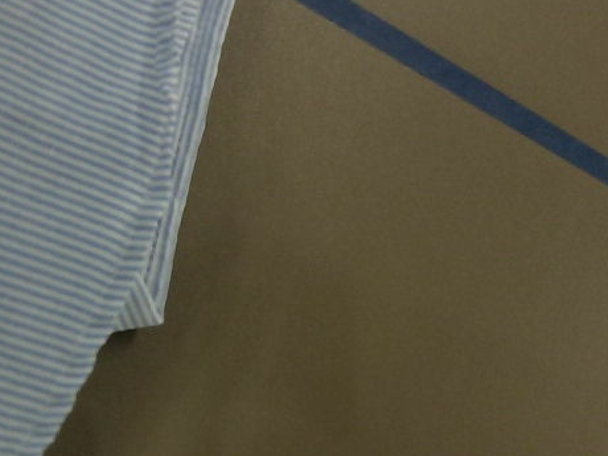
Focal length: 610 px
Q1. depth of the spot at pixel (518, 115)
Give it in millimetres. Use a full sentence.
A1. From the lens, the spot at pixel (518, 115) is about 233 millimeters away.

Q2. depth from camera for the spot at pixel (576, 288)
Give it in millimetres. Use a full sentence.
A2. The spot at pixel (576, 288) sits 243 millimeters from the camera.

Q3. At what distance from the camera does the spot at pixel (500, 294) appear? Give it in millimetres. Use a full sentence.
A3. The spot at pixel (500, 294) is at a depth of 226 millimeters.

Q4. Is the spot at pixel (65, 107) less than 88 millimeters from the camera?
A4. no

